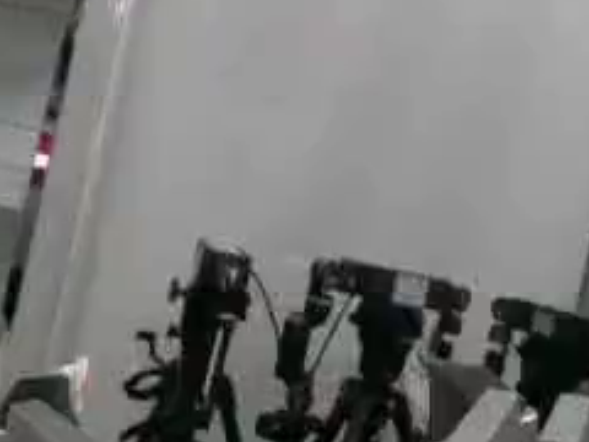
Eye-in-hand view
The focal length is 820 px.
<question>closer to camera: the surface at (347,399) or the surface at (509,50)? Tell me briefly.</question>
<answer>The surface at (347,399), I think.</answer>
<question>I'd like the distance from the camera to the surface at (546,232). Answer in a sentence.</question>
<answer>Its depth is about 1.73 meters.</answer>
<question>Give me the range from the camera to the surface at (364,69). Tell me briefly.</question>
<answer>About 1.62 meters.</answer>
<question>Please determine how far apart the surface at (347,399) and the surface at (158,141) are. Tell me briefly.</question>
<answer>About 0.62 meters.</answer>
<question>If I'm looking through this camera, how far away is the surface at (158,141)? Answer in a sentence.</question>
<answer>It's roughly 1.52 meters from the lens.</answer>
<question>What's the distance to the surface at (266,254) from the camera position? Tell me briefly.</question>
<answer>About 1.58 meters from the camera.</answer>
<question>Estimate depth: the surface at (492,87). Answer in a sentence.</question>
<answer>That's 1.68 meters.</answer>
